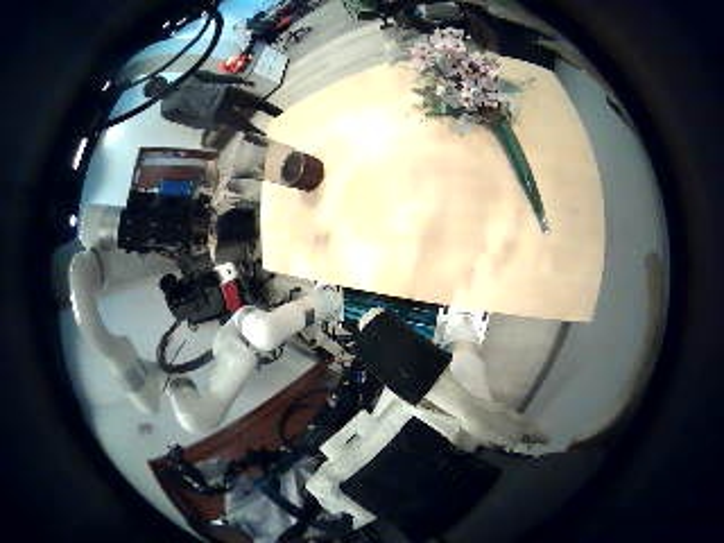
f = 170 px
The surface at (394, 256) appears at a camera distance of 43.1 cm.
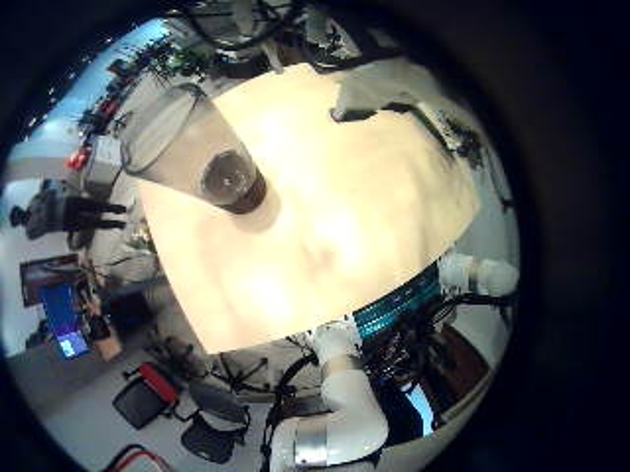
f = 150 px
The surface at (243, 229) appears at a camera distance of 34.9 cm.
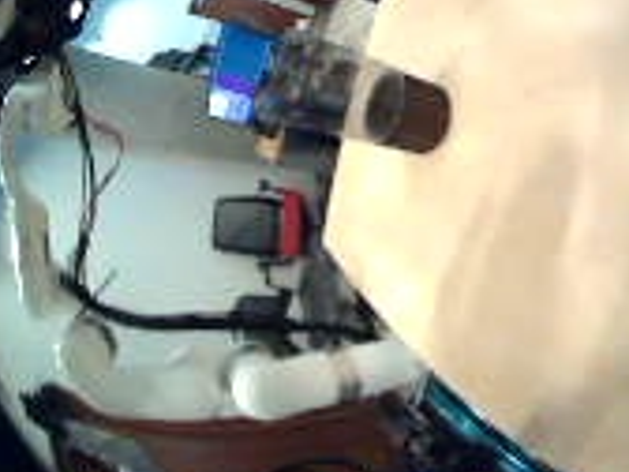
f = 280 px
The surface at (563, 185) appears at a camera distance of 19.7 cm.
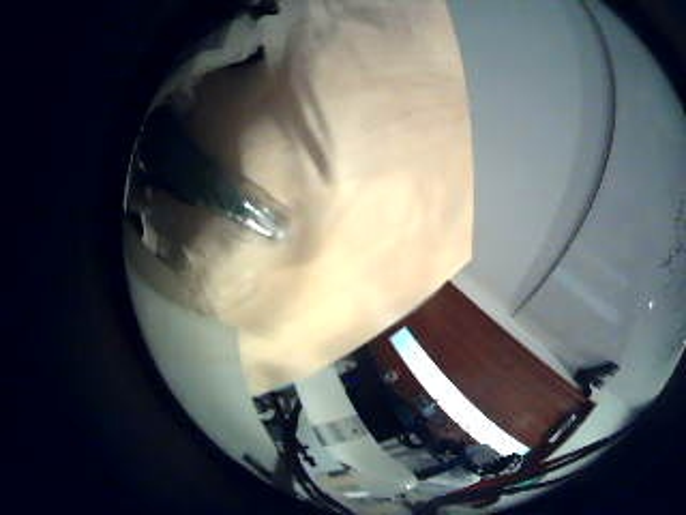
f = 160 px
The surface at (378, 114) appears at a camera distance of 7.7 cm.
